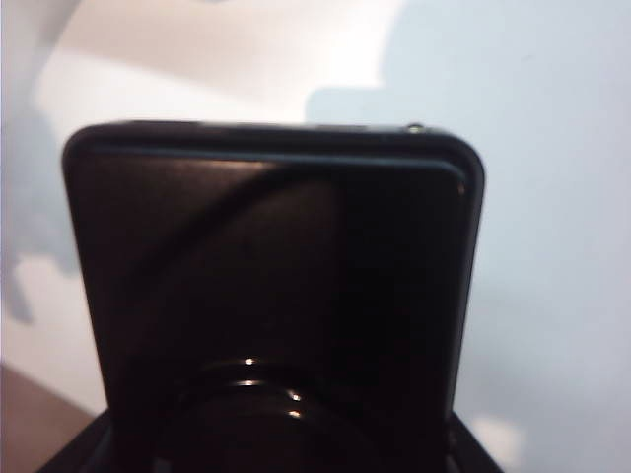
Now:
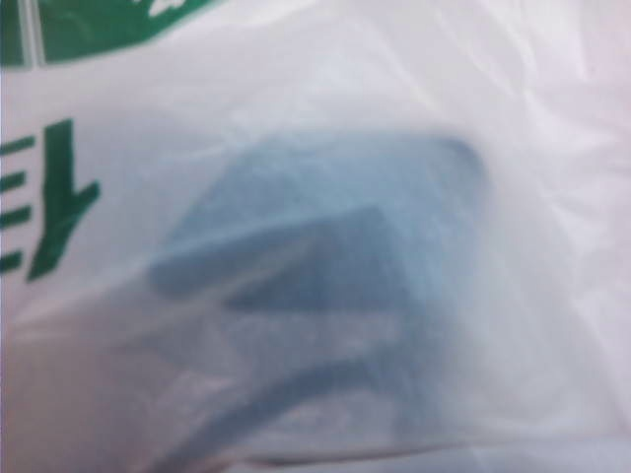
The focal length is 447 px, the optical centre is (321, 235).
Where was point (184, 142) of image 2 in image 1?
out of view
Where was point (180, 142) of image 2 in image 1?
out of view
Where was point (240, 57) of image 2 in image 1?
out of view
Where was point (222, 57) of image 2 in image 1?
out of view
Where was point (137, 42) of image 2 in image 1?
out of view
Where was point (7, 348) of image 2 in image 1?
out of view
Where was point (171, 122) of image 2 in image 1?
out of view
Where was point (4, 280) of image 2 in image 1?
out of view
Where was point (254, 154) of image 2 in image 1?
out of view
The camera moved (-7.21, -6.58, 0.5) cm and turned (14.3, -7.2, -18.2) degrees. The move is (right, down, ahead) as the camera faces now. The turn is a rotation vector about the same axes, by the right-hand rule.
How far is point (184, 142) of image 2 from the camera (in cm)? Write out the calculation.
Match in image 1: out of view, so can't triangulate
Depth by eye: about 23.9 cm
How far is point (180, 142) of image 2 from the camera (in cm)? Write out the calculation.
Match in image 1: out of view, so can't triangulate
Depth by eye: about 23.9 cm
